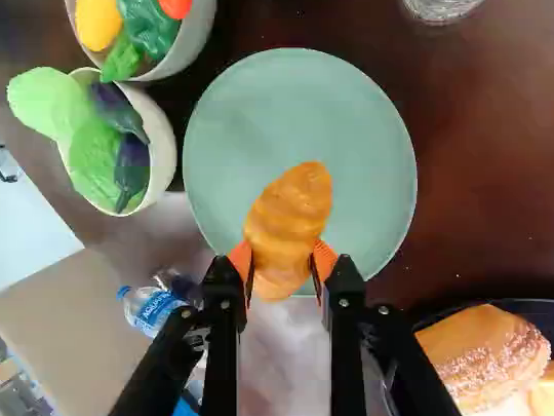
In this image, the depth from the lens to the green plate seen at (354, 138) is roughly 0.22 m.
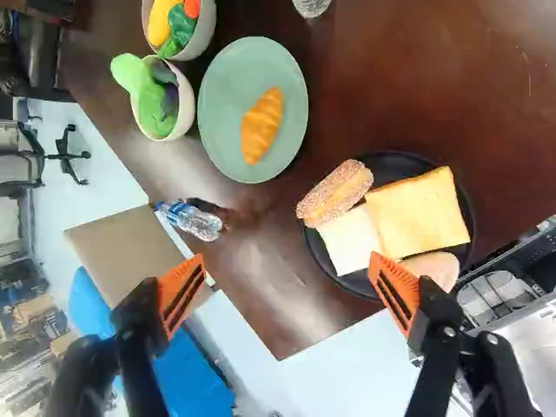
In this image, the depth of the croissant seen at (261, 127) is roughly 0.37 m.
